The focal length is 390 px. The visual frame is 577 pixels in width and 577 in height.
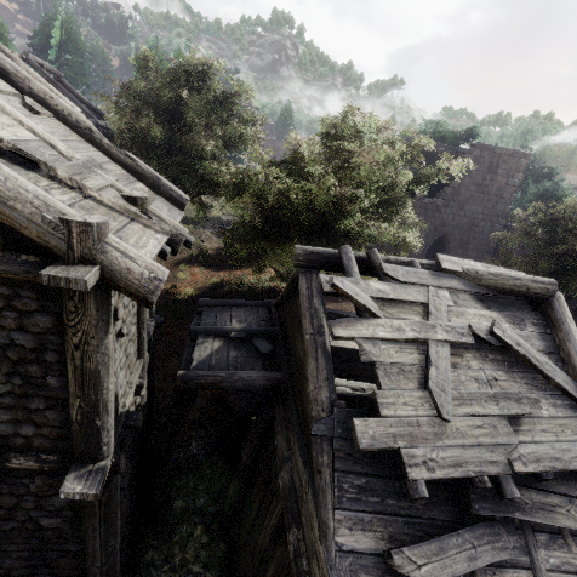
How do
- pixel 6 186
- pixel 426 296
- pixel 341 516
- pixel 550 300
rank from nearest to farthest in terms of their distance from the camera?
1. pixel 6 186
2. pixel 341 516
3. pixel 426 296
4. pixel 550 300

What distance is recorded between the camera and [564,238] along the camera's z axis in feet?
65.5

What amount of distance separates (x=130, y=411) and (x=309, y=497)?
3.38m

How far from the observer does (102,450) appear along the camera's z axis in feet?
17.2

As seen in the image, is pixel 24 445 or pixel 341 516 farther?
pixel 24 445

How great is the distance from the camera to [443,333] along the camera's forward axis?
627 centimetres

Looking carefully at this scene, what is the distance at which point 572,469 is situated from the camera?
562 cm

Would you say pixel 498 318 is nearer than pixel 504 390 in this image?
No

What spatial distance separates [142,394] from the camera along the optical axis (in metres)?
7.43

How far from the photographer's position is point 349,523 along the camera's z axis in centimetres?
469

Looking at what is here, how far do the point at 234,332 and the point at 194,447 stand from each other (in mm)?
4000

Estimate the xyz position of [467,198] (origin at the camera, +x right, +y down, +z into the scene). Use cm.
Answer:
(1170, -585, 2667)

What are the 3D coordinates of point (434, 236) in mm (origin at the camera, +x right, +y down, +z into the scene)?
(9848, -3404, 27204)

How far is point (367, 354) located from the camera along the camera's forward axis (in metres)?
5.58

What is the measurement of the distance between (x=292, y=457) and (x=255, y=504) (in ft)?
7.01

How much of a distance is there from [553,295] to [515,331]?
140 centimetres

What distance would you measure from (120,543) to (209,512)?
3.35 m

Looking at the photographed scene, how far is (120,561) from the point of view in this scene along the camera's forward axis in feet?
23.1

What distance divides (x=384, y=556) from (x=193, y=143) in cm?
1721

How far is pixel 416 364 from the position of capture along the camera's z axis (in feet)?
19.1

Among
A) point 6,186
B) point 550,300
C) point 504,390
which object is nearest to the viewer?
point 6,186

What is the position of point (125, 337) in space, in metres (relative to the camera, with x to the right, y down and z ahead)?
(-2.86, 0.87, 6.60)

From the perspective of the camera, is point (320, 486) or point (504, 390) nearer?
point (320, 486)
